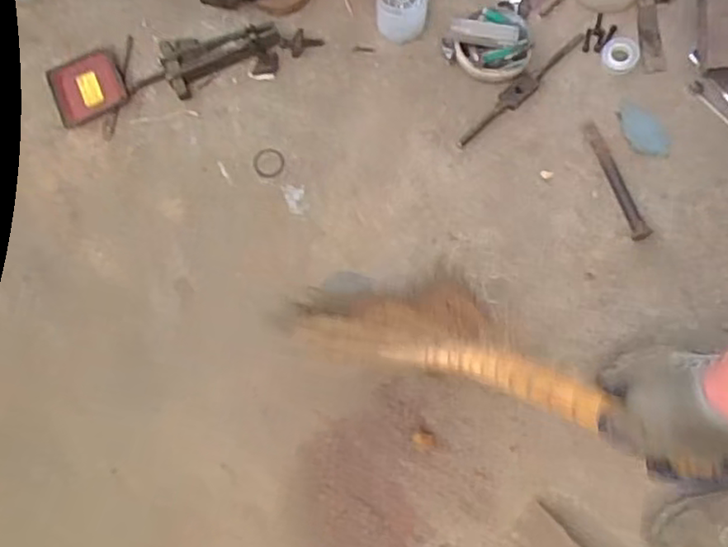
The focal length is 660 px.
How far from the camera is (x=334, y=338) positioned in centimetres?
89.6

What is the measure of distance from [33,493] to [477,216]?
30.79 inches

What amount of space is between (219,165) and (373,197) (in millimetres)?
256

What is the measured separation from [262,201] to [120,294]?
0.267 meters

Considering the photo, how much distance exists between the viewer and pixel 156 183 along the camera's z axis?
1070 millimetres

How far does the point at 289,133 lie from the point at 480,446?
0.579 metres

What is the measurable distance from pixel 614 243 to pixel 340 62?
541mm

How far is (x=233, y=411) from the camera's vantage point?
0.989 metres

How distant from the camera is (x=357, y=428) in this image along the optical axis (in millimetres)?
965

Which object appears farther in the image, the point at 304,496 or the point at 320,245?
the point at 320,245

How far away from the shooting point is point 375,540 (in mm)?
920

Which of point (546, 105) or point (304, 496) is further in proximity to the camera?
point (546, 105)

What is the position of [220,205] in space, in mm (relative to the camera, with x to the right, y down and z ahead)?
(-230, -109, 1058)

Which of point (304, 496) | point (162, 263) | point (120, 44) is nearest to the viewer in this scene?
point (304, 496)

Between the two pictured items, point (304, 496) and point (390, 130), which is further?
point (390, 130)

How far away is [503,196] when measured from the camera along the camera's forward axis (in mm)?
1057

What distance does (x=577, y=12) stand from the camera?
1139mm

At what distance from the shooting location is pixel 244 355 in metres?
1.014

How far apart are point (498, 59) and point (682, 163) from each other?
34.0 cm

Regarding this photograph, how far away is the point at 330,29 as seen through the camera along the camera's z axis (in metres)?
1.140

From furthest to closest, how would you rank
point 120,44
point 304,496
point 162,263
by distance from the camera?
point 120,44 > point 162,263 > point 304,496

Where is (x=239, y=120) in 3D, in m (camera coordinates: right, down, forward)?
(-0.208, -0.257, 1.106)

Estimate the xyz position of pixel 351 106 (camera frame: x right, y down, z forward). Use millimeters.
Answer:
(-21, -280, 1104)
